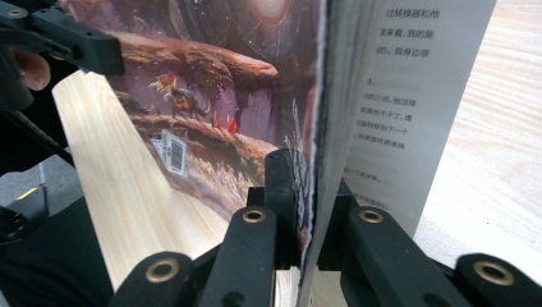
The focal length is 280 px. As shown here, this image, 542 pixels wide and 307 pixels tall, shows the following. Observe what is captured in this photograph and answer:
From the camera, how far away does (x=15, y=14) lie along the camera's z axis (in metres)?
0.134

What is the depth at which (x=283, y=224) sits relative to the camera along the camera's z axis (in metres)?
0.077

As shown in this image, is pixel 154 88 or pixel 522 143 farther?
pixel 522 143

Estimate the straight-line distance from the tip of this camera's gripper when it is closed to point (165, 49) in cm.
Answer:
7.9

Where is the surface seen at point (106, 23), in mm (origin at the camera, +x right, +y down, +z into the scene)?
(-81, -64, 137)

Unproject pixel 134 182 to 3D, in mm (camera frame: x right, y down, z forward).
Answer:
(-127, 27, 260)

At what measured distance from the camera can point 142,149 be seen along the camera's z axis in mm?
288

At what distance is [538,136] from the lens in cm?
18.3

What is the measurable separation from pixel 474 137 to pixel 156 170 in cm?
26.2

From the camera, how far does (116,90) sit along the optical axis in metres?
0.173

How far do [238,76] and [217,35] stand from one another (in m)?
0.014

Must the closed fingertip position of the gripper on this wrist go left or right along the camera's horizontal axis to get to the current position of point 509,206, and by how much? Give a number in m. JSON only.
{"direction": "right", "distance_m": 0.131}

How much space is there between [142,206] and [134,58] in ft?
0.461

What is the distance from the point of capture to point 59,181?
1167 millimetres

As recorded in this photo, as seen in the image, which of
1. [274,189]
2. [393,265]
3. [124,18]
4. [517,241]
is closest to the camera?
[393,265]

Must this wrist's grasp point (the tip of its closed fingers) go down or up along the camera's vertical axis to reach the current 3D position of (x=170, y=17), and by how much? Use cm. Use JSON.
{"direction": "up", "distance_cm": 5.2}

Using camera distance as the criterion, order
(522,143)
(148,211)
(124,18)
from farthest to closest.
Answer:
(148,211)
(522,143)
(124,18)

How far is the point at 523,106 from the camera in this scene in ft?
0.655

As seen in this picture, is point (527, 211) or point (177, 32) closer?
point (177, 32)

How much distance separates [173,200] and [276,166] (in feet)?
0.563

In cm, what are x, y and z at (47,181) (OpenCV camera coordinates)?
(-95.9, 12.0, 118.7)

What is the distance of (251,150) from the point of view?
0.117m

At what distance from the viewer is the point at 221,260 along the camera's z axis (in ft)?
0.177

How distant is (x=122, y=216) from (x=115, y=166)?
0.066 metres

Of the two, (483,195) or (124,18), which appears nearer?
(124,18)

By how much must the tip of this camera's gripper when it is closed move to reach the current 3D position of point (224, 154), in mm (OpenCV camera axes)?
(-33, -6, 32)

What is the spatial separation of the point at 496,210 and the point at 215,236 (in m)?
0.180
